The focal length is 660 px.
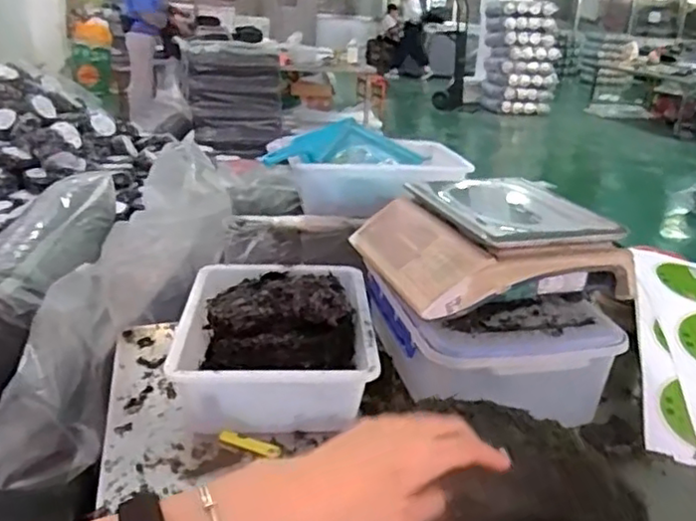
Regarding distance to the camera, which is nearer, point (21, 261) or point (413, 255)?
point (413, 255)

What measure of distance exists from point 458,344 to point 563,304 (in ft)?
0.679

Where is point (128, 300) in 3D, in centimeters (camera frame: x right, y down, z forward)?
(-39.8, 7.4, 122.2)

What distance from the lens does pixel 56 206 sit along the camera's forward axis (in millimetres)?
1664

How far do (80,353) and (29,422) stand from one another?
14.4 cm

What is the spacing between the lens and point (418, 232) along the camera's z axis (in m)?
0.956

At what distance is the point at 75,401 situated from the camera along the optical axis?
116.5 centimetres

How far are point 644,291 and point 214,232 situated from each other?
2.435ft

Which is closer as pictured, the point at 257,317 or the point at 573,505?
the point at 573,505

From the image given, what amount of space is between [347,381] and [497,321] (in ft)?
0.721

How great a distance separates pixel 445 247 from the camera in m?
0.914

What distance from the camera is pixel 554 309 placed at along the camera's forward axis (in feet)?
3.010

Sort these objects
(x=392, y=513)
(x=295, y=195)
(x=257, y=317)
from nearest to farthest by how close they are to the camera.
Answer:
(x=392, y=513) < (x=257, y=317) < (x=295, y=195)

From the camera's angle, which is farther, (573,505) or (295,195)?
(295,195)

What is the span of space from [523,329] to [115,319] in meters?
0.754

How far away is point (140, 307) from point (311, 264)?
33.8 cm

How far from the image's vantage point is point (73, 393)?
117.2cm

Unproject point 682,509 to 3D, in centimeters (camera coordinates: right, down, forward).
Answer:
(40.4, 30.2, 77.2)

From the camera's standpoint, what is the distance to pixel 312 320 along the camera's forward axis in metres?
0.889

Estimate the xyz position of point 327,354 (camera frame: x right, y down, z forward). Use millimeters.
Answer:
(-28, 129, 901)

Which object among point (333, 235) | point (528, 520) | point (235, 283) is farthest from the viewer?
point (333, 235)

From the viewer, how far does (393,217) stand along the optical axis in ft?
3.351

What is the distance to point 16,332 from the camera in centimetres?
127.8
